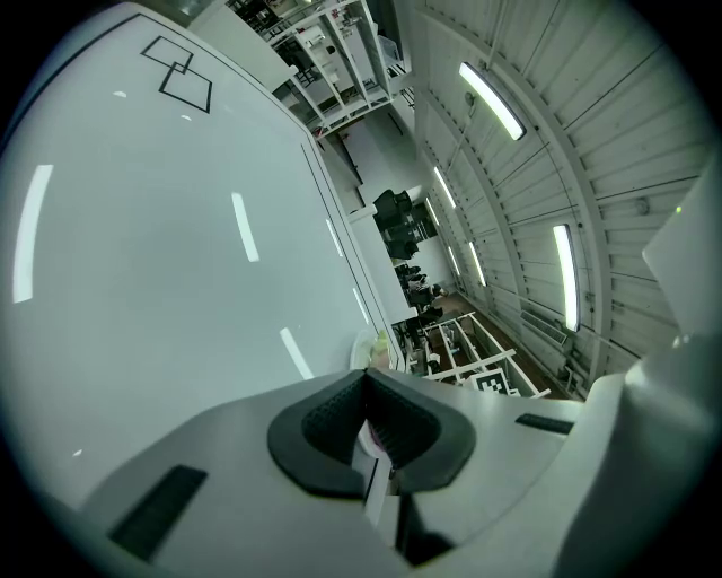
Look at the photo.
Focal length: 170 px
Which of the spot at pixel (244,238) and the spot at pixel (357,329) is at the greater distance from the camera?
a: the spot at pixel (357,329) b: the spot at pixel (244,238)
a
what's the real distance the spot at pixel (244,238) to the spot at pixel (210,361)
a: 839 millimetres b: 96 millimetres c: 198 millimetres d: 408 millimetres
b
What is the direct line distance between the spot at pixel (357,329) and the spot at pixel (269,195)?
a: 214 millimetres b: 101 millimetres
a
